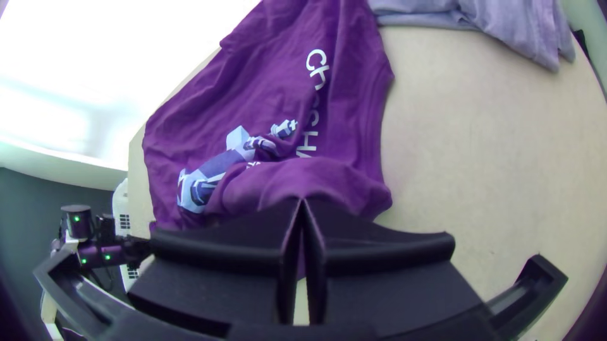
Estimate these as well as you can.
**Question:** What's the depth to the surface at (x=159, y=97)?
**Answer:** Around 21.3 in

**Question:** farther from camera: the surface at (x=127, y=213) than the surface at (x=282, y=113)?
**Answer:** Yes

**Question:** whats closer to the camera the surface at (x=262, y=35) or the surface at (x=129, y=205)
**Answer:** The surface at (x=262, y=35)

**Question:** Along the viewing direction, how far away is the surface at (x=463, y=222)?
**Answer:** Around 6.2 in

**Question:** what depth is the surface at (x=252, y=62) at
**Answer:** Around 12.4 in

